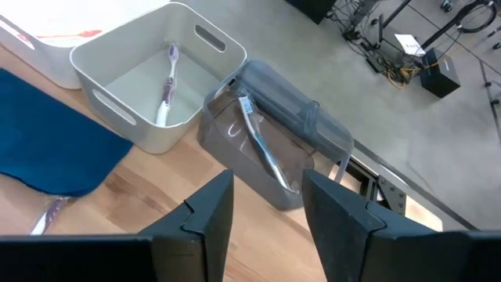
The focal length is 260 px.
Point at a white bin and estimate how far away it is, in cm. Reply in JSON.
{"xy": [120, 63], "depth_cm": 34.6}
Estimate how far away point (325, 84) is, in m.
2.14
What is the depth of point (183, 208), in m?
0.07
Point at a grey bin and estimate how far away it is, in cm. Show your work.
Pixel: (308, 140)
Endpoints: (241, 178), (307, 97)
Span in pixels = sqrt((307 - 241)^2 + (178 - 97)^2) = 104 px
True span: about 15.9 cm
Depth = focal length * true span / span in pixels = 260 * 15.9 / 104 = 39.8 cm
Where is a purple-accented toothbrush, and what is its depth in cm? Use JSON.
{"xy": [169, 86], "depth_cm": 37.8}
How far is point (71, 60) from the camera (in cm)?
25.9
